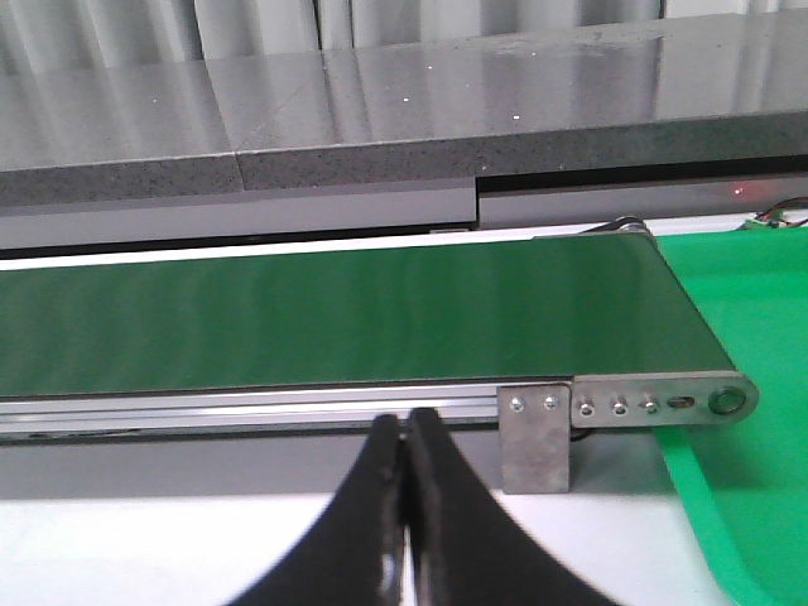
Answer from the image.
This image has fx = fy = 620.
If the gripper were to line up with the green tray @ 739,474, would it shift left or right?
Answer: right
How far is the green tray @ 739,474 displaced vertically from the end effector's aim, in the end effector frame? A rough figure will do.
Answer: down by 13 cm
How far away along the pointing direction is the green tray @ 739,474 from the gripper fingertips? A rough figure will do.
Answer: 17 cm
